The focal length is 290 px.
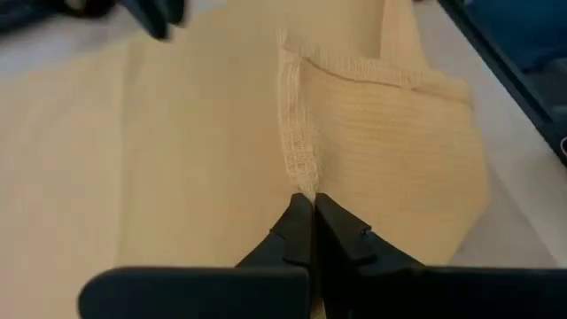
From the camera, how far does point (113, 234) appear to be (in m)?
0.25

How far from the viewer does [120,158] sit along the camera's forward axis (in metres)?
0.28

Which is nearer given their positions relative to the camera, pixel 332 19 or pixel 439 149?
pixel 439 149

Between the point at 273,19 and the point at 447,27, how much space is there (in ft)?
0.57

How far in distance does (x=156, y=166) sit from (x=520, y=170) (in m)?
0.30

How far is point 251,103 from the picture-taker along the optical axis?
27.7cm

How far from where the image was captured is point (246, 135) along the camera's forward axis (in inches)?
10.39

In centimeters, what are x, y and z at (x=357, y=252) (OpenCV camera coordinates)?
(1.6, 2.0, 6.4)

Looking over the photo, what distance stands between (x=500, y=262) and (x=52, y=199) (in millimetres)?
383

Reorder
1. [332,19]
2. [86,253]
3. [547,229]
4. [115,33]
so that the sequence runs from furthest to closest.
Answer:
[115,33], [332,19], [86,253], [547,229]

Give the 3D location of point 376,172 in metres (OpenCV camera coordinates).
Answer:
(0.061, 0.007, 0.194)

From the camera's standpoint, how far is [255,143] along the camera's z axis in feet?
0.85

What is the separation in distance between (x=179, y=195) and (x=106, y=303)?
0.23 metres

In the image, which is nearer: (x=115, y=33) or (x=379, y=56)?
(x=379, y=56)

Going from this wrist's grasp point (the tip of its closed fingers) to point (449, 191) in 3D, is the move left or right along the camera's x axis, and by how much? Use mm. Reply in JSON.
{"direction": "right", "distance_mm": 99}

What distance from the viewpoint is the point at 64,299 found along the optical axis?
9.26 inches

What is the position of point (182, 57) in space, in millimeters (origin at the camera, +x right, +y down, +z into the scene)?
(-116, -118, 320)

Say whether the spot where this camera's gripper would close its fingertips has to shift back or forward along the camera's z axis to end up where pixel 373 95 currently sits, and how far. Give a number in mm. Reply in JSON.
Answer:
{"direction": "forward", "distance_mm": 101}

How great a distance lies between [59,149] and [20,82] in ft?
0.46

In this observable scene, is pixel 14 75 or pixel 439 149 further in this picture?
pixel 14 75

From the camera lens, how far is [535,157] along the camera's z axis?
8.18 inches

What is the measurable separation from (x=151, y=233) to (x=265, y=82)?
17.2 cm

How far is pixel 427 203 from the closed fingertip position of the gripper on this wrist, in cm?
11.5

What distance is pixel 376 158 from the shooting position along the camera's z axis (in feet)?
0.65

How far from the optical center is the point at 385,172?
19.5 centimetres

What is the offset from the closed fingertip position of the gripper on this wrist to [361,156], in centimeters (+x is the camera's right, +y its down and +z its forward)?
(4.2, -2.3, 8.8)

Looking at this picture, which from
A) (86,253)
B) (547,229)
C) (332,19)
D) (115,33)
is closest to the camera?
(547,229)
